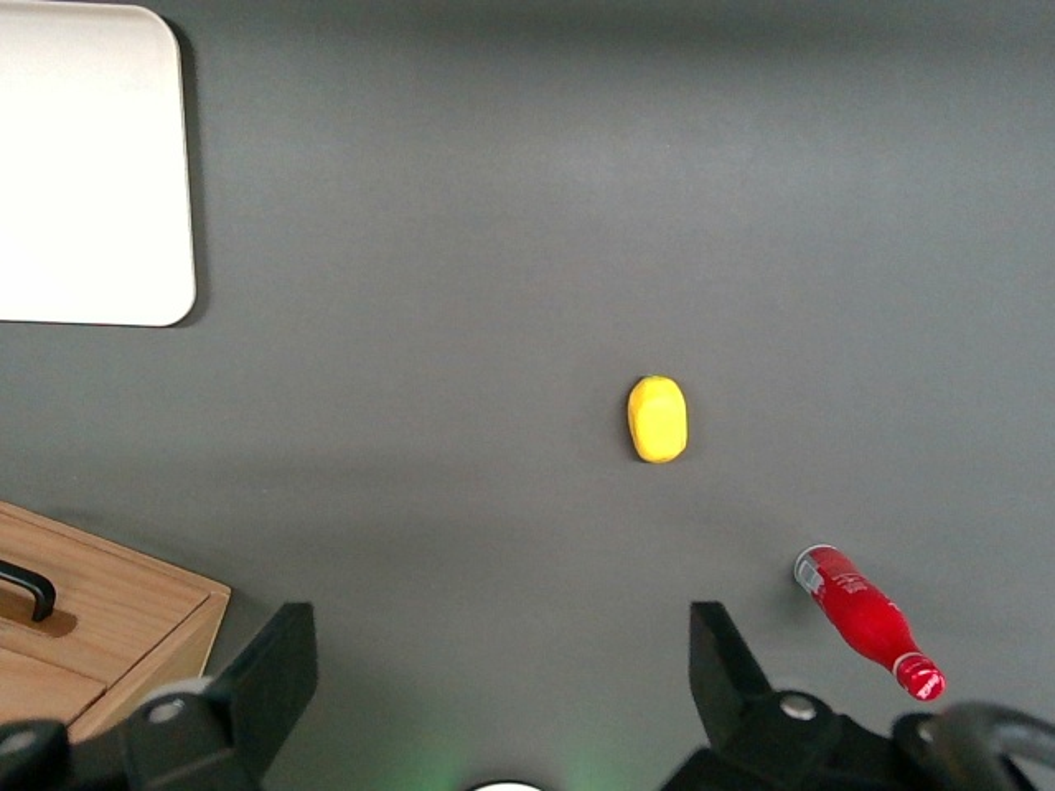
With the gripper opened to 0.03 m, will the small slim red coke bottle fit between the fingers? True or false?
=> False
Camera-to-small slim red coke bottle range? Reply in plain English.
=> The distance between the lens and the small slim red coke bottle is 0.508 m.
